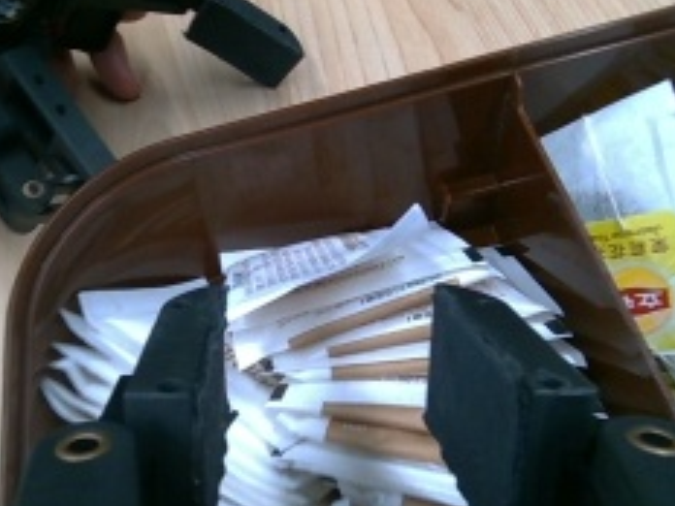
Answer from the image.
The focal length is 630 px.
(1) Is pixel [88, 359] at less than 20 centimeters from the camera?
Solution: yes
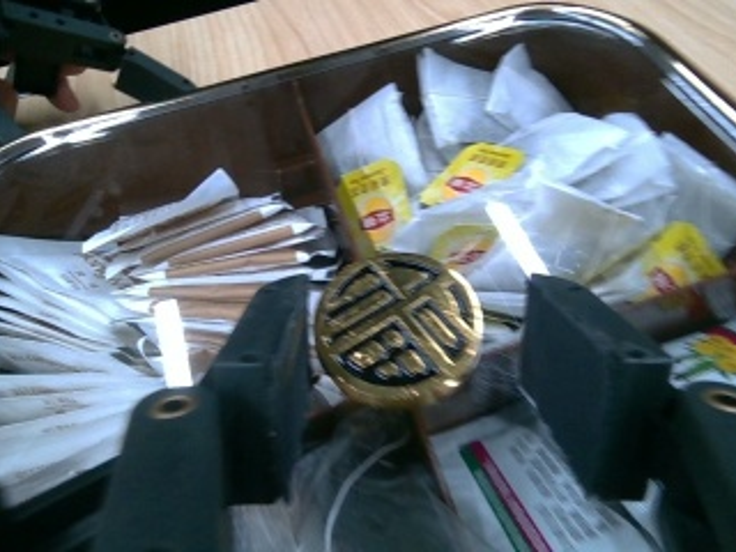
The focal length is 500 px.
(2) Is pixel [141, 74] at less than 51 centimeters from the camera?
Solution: yes
